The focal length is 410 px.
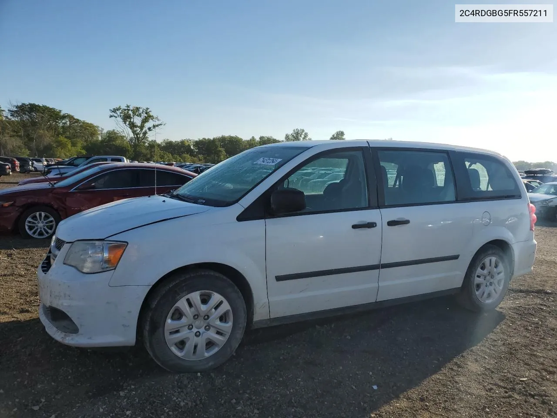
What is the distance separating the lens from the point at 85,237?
2.94m

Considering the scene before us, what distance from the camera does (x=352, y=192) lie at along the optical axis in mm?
3789

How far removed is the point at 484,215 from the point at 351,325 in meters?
1.86

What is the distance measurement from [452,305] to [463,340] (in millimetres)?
967

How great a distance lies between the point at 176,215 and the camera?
3102 mm

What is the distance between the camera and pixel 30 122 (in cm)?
6675

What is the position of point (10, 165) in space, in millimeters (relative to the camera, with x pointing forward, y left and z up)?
(35656, 23034, 3724)

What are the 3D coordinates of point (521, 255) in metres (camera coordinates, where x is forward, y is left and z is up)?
(4.77, -2.80, -0.54)

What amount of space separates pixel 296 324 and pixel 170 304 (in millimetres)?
1530

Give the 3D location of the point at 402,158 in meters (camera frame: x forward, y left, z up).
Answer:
(4.15, -1.24, 0.50)

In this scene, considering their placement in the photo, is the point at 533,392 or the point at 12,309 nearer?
the point at 533,392

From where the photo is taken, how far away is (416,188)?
412 centimetres

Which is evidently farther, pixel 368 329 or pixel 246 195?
pixel 368 329

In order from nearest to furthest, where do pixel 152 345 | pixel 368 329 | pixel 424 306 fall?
pixel 152 345 < pixel 368 329 < pixel 424 306

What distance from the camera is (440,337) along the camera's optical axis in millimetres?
3959

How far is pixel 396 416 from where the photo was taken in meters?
2.71

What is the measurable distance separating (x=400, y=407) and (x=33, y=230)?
7234 mm

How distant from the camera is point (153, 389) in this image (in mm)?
2826

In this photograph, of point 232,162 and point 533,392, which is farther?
point 232,162

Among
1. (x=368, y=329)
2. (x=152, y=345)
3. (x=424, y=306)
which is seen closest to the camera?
(x=152, y=345)

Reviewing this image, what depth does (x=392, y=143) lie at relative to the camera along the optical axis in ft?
13.7

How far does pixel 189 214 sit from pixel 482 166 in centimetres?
341

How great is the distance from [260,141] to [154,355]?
74.4m
